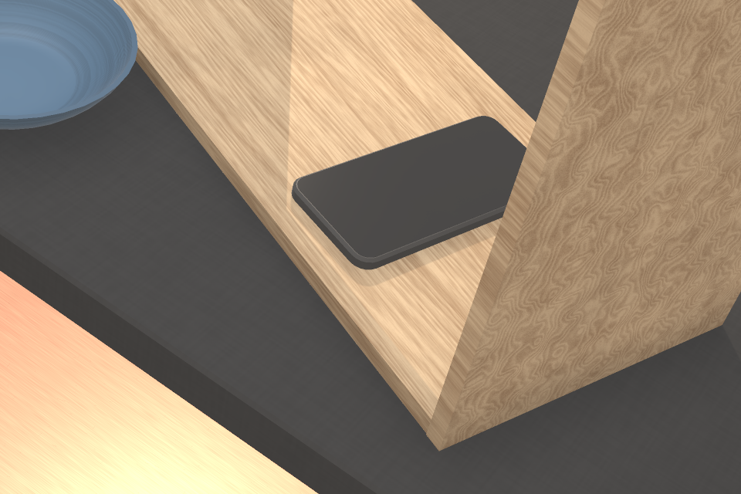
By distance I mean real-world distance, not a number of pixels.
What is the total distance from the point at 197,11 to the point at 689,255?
34.1 cm

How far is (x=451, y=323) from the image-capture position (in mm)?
631

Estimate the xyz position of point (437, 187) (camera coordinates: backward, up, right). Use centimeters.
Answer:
(-68.9, 3.1, 3.5)

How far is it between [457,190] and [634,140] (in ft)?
0.669

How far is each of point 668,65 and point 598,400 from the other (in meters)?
0.210

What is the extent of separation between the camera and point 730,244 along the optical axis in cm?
61.5

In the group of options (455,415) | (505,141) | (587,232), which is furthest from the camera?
(505,141)

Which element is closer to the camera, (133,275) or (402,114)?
(133,275)

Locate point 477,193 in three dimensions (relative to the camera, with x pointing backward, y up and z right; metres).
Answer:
(-0.692, 0.029, 0.057)

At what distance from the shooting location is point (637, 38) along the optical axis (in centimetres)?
44.6

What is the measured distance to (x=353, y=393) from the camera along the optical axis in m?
0.601

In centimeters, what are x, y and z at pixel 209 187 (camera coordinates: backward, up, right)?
(-68.3, 3.1, -8.5)

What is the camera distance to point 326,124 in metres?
0.723

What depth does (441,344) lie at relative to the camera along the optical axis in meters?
0.619

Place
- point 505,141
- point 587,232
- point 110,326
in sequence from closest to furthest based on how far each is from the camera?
point 587,232, point 110,326, point 505,141

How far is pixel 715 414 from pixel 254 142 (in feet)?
0.911

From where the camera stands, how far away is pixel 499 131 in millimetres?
734

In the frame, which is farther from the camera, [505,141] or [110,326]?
[505,141]

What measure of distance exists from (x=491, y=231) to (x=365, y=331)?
0.107 metres

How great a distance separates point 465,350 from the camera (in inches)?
21.48

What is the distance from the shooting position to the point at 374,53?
78.0cm

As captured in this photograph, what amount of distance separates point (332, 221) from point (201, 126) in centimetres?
10.0
